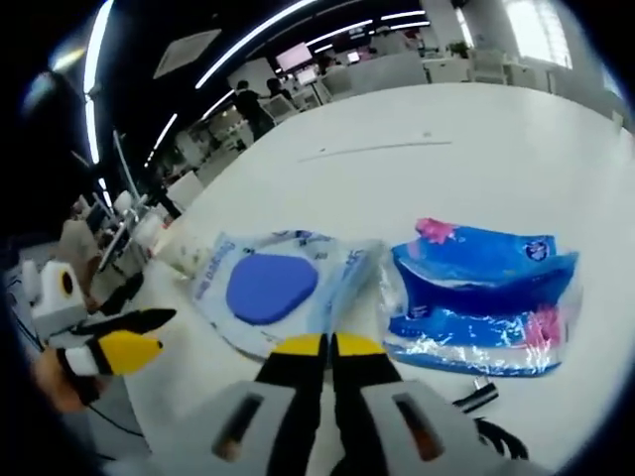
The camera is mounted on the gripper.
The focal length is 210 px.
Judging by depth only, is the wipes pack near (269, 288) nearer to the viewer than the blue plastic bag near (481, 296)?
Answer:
no
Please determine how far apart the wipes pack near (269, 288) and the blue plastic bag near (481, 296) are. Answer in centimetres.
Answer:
Just about 16.4 centimetres.
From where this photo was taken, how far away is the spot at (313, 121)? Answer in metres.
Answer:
Close to 0.643 metres.
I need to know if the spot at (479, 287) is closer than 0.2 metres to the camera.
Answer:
yes
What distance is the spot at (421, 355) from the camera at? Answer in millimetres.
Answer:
I'd estimate 102 millimetres.
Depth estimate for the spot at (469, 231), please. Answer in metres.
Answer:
Its depth is about 0.136 metres.
